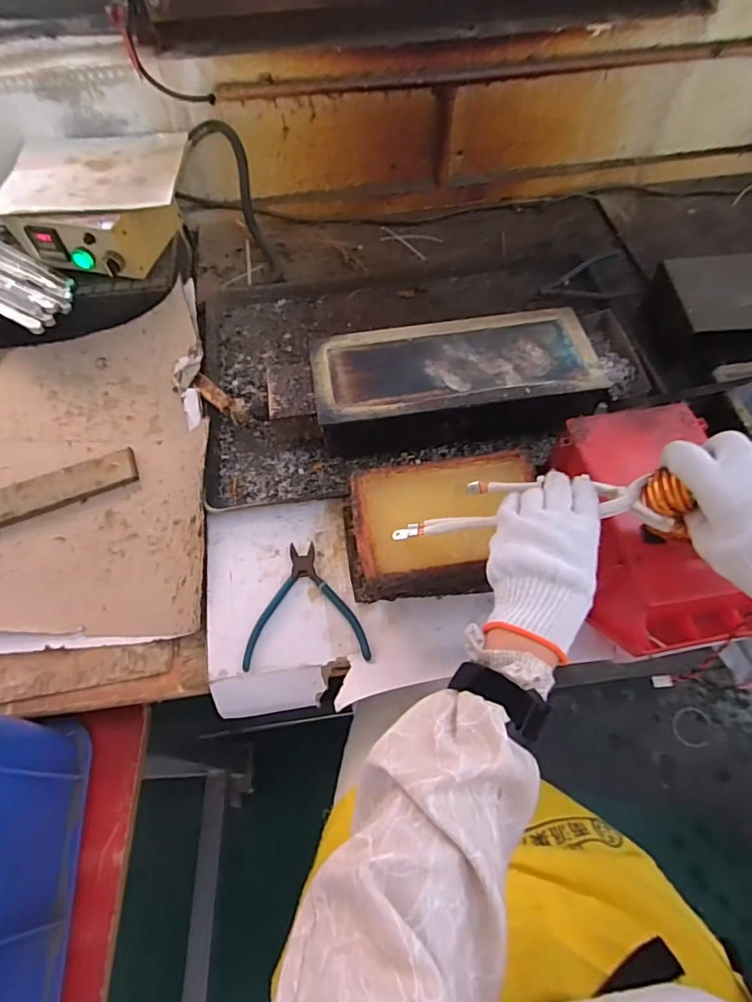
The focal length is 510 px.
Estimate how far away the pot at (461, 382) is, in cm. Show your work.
Opposite edges: (314, 401), (601, 363)
True size parallel to the image plane ≈ 37.2 cm
Size in the image = √((601 - 314)² + (401 - 363)²) = 290 px
Distance = focal length · true size / size in the image = 510 · 37.2 / 290 = 65.4 cm
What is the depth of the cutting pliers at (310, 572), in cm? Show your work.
Opposite edges: (242, 656), (371, 656)
True size parallel to the image plane ≈ 13.9 cm
Size in the image = 371 - 242 = 129 px
Distance = focal length · true size / size in the image = 510 · 13.9 / 129 = 55.0 cm
